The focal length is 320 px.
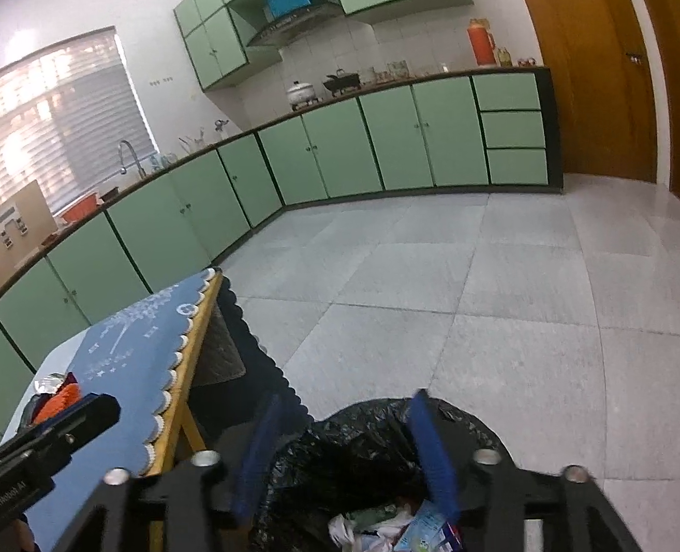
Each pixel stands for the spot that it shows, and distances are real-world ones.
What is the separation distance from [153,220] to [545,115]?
236.9 cm

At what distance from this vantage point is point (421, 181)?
6.585 ft

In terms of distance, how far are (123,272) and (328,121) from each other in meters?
1.645

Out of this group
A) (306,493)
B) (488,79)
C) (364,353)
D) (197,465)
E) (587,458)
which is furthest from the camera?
(488,79)

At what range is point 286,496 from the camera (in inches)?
14.23

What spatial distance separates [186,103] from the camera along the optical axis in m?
2.328

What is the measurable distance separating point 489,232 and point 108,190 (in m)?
2.112

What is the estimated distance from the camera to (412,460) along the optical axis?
0.392 meters

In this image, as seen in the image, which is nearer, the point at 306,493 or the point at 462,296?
the point at 306,493

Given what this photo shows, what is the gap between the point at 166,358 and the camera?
13.42 inches

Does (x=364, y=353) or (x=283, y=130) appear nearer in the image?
(x=364, y=353)

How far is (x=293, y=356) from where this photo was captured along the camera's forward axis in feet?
3.513

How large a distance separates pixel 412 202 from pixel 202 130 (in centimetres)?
196.3

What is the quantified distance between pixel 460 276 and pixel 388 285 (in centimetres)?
29.2

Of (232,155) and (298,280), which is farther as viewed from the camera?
(232,155)

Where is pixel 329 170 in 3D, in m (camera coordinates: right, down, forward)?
(-0.076, -0.790, 2.285)

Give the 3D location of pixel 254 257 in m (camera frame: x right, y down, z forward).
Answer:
(-0.546, -0.123, 1.988)

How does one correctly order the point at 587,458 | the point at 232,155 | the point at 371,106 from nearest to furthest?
the point at 587,458, the point at 371,106, the point at 232,155

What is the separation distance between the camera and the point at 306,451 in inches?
15.79

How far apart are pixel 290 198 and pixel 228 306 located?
2160 mm

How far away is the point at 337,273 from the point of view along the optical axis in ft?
4.827

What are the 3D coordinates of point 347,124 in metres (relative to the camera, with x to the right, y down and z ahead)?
(0.047, -1.040, 2.009)

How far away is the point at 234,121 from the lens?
2.797 meters
